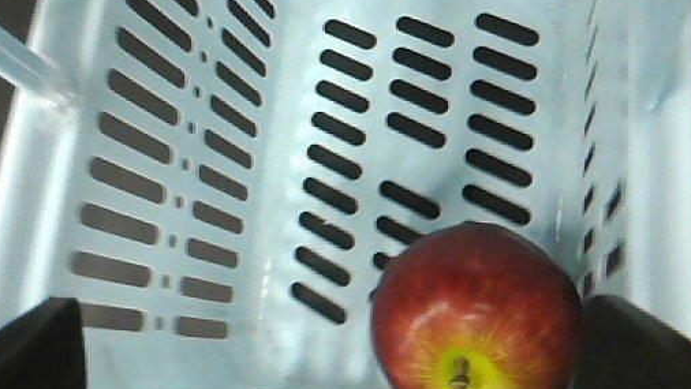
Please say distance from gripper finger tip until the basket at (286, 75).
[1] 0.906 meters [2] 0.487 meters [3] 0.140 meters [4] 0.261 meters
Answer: 4
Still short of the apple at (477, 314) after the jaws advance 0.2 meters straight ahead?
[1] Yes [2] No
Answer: 2
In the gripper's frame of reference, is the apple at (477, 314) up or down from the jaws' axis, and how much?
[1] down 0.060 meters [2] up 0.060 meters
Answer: 1
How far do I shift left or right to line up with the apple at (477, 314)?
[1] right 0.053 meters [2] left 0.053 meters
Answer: 1
